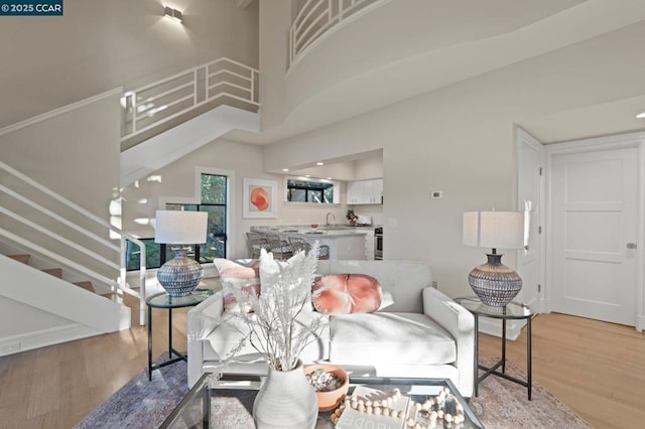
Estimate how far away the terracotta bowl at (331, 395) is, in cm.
137.4
